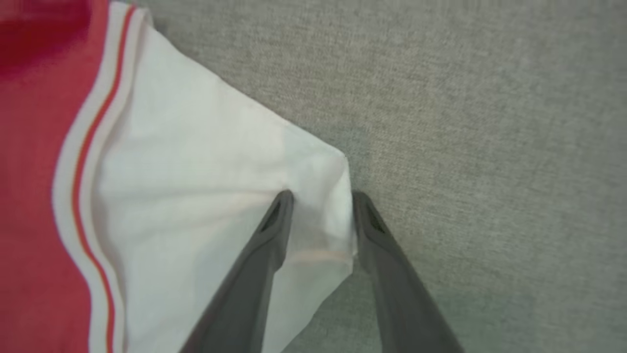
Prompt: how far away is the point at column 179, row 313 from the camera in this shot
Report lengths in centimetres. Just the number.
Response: 10.8

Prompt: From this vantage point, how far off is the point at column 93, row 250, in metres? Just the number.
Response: 0.103

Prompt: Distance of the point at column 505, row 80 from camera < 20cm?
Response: Yes

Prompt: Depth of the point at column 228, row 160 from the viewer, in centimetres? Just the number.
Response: 9.8

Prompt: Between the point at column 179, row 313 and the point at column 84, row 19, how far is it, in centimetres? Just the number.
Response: 12.9

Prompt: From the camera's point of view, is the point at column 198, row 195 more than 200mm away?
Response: No

